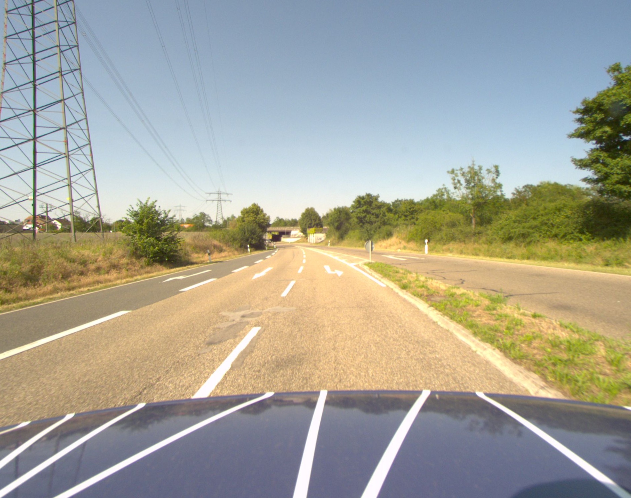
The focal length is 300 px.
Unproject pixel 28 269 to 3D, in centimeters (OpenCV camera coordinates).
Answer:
(-1146, 82, 1252)

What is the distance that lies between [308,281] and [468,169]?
18945mm

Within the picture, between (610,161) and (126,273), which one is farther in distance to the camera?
(126,273)

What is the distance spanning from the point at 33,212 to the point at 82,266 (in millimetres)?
25251

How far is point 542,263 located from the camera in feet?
51.0

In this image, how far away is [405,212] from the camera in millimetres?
66918

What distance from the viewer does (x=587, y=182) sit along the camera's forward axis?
12.8 metres

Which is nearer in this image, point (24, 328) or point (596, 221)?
point (24, 328)

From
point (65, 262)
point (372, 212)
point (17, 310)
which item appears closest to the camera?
point (17, 310)

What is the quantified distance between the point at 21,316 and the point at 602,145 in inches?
893

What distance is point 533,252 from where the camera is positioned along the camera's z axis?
1721cm

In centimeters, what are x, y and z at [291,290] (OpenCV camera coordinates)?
(-77, 137, 1026)

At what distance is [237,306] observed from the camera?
8.06 m

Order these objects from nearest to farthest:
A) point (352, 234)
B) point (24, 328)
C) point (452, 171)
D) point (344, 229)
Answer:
point (24, 328)
point (452, 171)
point (352, 234)
point (344, 229)

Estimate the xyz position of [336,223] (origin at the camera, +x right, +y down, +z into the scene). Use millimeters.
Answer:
(4612, -5442, 64123)

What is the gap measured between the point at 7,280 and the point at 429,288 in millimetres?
14750

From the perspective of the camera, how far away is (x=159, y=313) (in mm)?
7716

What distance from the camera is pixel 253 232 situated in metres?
46.7

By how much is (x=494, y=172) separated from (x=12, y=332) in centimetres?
2544

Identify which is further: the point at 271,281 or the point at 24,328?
the point at 271,281

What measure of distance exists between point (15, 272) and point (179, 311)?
28.3 feet

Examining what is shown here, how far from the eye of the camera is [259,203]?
57.5m

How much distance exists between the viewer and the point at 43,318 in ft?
25.3
